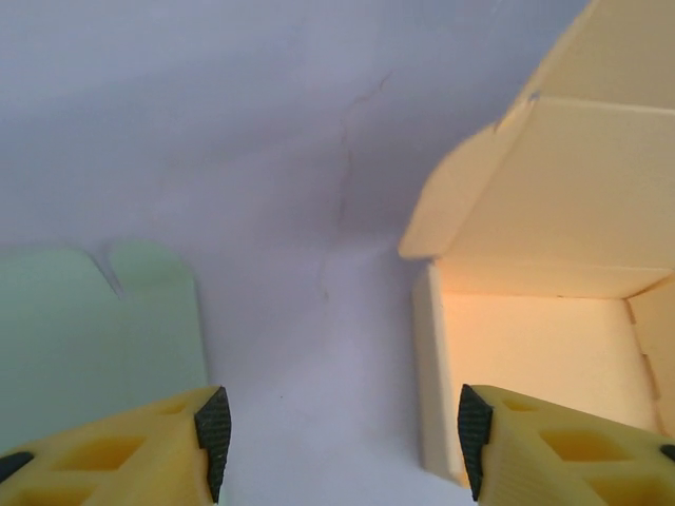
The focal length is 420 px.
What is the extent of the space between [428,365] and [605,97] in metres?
0.14

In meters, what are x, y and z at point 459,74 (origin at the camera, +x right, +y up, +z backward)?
(0.101, 0.148, -0.343)

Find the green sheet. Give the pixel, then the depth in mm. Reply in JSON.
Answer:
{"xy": [95, 327], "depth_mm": 223}

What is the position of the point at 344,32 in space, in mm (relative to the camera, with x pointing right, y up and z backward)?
(5, 186, -347)

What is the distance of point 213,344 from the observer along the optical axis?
227mm

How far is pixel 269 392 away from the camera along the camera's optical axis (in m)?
0.22

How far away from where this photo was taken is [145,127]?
282mm

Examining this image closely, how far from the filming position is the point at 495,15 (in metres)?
0.38

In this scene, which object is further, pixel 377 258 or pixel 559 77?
pixel 377 258

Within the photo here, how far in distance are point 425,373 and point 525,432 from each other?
161 millimetres

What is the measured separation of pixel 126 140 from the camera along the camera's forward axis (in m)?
0.28

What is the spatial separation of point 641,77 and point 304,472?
0.21 metres

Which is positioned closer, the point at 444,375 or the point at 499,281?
the point at 444,375

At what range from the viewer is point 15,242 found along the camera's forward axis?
0.24 metres

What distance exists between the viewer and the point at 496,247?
210 mm

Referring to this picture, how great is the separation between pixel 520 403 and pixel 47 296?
24.5cm

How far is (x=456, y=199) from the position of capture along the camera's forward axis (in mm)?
170

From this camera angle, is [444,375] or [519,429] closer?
[519,429]
